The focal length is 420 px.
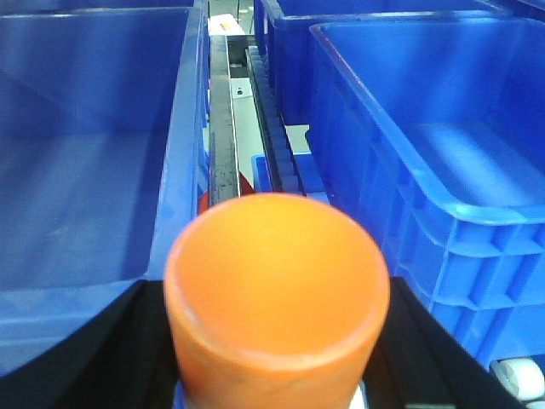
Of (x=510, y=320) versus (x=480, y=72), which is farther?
(x=480, y=72)

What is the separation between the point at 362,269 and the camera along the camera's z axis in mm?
87

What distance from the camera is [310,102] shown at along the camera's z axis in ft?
1.979

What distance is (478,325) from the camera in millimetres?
284

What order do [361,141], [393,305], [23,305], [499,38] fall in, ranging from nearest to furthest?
[393,305]
[23,305]
[361,141]
[499,38]

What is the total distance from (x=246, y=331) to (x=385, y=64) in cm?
56.1

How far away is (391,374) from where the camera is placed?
7.4 centimetres

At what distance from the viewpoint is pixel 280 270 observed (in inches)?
3.36

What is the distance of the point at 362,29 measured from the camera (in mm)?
533

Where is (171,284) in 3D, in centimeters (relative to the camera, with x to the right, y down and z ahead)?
(-1.8, 2.0, 8.4)

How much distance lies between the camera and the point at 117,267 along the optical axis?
15.34 inches

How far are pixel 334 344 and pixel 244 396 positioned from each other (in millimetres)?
19

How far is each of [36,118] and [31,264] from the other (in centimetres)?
24.4

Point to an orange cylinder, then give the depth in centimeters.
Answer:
[278, 290], 8.2 centimeters

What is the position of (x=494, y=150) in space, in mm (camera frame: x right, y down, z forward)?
(321, -46, 574)

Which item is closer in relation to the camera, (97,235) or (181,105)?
(181,105)

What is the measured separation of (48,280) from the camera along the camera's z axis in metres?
0.379

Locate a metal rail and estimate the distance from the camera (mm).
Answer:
(223, 145), 543 mm

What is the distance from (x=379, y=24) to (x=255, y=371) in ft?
1.767
